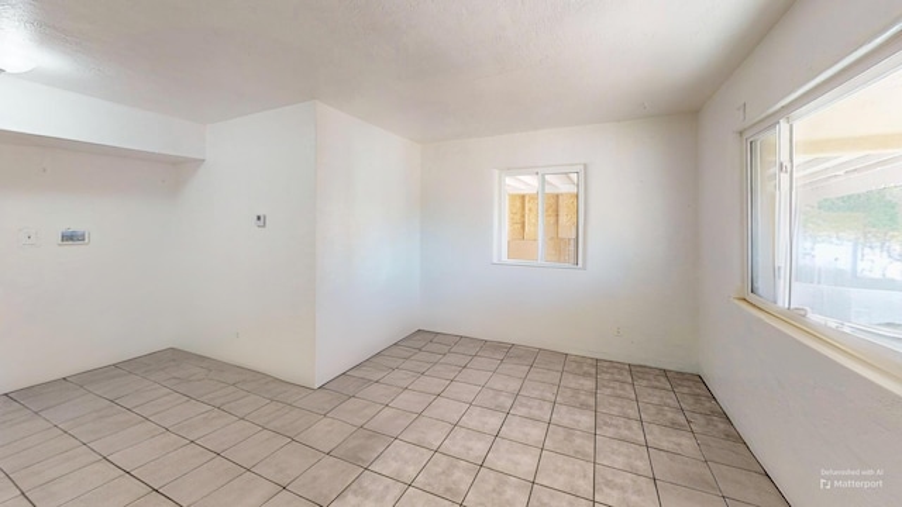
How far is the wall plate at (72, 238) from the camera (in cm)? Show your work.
Edges: (59, 237), (89, 238)
True size ≈ 28.9 cm
Size in the image = √((89 - 59)² + (238 - 237)²) = 30 px
Focal length ≈ 330 px
Depth = focal length · true size / size in the image = 330 · 28.9 / 30 = 317.9 cm
